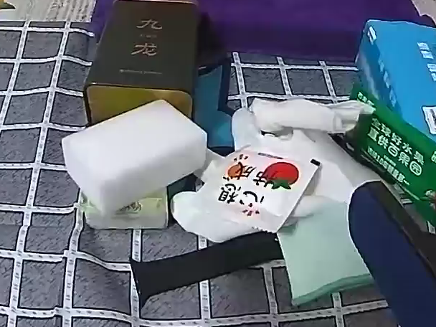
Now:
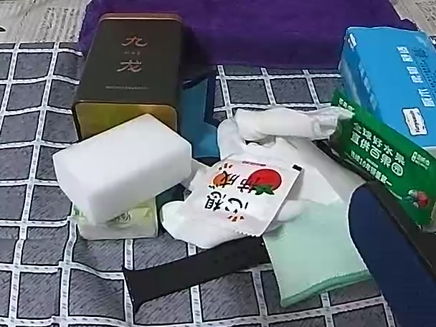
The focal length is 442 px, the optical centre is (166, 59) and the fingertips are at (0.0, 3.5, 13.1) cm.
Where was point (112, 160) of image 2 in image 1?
[124, 147]
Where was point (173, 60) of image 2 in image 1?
[189, 45]
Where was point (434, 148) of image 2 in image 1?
out of view
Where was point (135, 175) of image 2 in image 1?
[147, 163]
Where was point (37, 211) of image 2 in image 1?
[43, 197]
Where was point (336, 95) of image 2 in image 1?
[355, 88]
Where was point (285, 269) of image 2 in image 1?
[297, 266]
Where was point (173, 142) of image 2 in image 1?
[187, 130]
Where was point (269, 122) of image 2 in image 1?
[287, 113]
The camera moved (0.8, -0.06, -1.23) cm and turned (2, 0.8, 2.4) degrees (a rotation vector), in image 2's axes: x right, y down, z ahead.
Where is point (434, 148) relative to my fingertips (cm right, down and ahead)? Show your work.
In image 1: out of view, so can't triangulate
Depth ≈ 27.1 cm
Right of the camera ≈ 19.3 cm
Down from the camera ≈ 6.4 cm
From the fingertips = (right, down, depth) − fingertips = (19.3, 6.4, 27.1) − (0.0, 3.5, 13.1) = (19.3, 2.9, 14.0) cm
Between the fingers? no
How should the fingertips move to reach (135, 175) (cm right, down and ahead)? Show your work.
In image 1: (147, 163)
Lens distortion: too large to triangulate
Depth ≈ 27.1 cm
Right of the camera ≈ -1.9 cm
Down from the camera ≈ 7.3 cm
From the fingertips = (right, down, depth) − fingertips = (-1.9, 7.3, 27.1) − (0.0, 3.5, 13.1) = (-1.9, 3.8, 14.0) cm
Between the fingers? no
